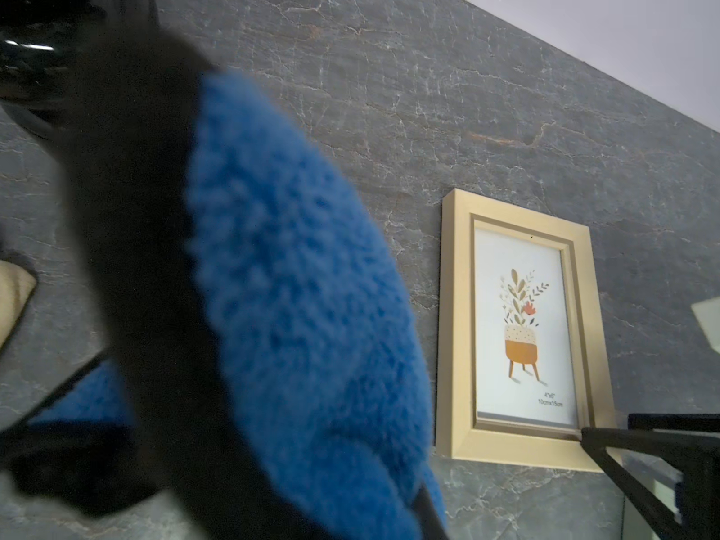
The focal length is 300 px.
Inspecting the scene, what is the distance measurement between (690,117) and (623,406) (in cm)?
42.9

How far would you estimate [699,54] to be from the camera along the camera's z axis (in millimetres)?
386

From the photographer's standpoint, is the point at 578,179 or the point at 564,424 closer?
the point at 564,424

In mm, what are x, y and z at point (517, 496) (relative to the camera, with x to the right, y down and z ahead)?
(115, 155, 227)

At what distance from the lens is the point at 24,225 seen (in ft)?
0.628

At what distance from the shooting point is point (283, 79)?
274 mm

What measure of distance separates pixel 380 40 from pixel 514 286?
0.885 ft

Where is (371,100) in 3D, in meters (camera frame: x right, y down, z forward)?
(0.010, -0.155, 0.293)

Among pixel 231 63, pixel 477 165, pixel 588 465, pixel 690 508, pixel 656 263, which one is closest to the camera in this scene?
pixel 690 508

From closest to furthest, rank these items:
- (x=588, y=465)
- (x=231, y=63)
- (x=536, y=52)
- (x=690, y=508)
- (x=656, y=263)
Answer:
(x=690, y=508)
(x=588, y=465)
(x=231, y=63)
(x=656, y=263)
(x=536, y=52)

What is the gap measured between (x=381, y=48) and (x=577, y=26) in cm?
26.9

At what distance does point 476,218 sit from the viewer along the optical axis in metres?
0.264

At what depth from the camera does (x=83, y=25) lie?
13.5 cm

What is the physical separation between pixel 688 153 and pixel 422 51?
1.251ft

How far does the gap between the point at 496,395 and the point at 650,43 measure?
0.467 m

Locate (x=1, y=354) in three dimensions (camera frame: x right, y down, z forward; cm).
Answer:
(-21.2, 4.7, 17.2)

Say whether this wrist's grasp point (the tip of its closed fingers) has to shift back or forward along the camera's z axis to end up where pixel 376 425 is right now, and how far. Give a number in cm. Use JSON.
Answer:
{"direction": "back", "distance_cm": 2.9}

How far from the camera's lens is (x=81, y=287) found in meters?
0.190

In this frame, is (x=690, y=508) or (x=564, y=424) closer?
(x=690, y=508)

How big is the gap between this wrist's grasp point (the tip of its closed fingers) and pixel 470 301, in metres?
0.172

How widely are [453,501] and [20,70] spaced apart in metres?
0.331

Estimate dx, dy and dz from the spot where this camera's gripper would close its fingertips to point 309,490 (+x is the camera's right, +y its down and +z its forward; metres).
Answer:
(-0.007, -0.011, -0.039)

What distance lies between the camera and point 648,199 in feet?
1.184

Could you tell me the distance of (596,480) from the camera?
0.246 metres

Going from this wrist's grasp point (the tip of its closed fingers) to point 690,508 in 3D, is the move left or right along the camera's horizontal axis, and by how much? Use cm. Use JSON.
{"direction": "right", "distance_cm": 17.1}

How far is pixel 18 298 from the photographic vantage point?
0.579 ft

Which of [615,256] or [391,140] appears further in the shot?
[615,256]
